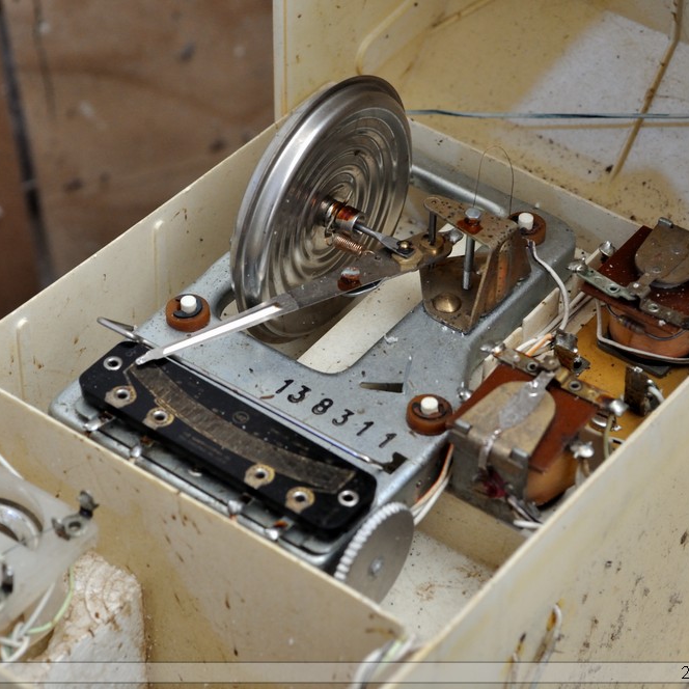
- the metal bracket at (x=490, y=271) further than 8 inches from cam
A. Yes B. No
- A. Yes
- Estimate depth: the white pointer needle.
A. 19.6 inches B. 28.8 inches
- A. 19.6 inches
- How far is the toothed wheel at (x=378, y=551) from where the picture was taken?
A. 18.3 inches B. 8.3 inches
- A. 18.3 inches
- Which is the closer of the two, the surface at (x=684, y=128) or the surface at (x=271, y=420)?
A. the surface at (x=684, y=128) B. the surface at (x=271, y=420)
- B. the surface at (x=271, y=420)
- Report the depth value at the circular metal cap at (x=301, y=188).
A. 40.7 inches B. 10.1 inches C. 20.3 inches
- C. 20.3 inches
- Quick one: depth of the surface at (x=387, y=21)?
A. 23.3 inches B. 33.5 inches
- A. 23.3 inches
